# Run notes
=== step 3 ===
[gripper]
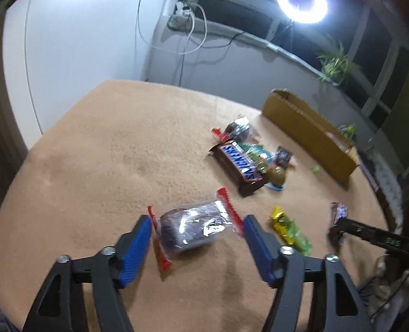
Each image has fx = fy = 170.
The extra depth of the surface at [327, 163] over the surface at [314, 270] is twenty-three centimetres.
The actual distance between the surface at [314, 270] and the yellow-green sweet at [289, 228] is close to eleven centimetres.
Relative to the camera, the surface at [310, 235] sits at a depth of seventeen centimetres.
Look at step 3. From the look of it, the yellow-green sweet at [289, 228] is sixteen centimetres from the camera.
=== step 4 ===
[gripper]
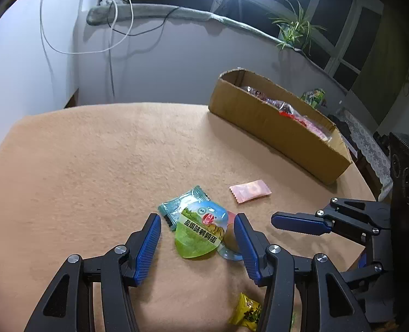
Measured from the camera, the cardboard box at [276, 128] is twenty-three centimetres away.
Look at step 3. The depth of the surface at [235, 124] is twenty-four centimetres.
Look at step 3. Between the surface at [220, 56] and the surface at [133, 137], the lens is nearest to the surface at [133, 137].
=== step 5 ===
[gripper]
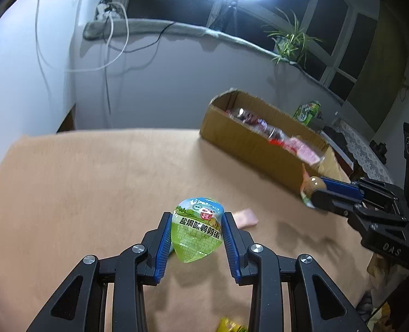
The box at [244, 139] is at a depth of twenty-four centimetres.
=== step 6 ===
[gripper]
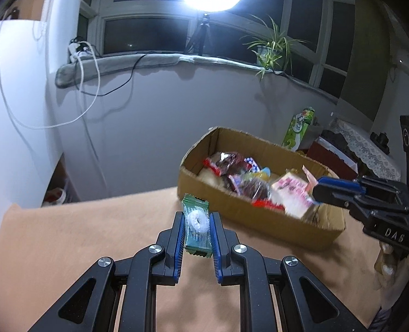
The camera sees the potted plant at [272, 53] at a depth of fifty centimetres.
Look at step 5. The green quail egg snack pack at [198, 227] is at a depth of ten centimetres.
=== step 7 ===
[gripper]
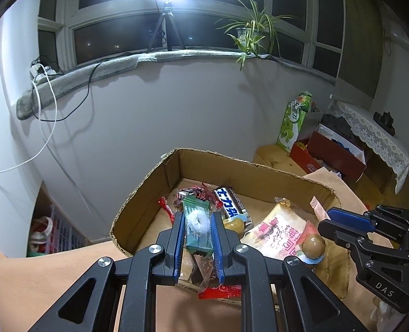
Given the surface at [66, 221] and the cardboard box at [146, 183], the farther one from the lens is the surface at [66, 221].
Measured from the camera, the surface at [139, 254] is seven centimetres away.
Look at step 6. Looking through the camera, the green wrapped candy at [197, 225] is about eleven centimetres away.
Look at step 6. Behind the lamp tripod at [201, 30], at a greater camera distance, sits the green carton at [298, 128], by thirty centimetres.
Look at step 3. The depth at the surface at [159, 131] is twenty-two centimetres.
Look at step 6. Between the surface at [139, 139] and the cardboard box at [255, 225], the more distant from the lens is the surface at [139, 139].
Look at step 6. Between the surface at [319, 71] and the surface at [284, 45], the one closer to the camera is the surface at [284, 45].
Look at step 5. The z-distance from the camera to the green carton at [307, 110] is seventy-eight centimetres.
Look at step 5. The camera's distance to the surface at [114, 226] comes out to fourteen centimetres.
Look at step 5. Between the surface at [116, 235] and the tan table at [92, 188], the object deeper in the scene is the tan table at [92, 188].
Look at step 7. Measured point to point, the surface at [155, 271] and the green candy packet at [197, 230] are four centimetres apart.
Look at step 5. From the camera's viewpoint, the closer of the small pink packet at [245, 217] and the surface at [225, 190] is the small pink packet at [245, 217].
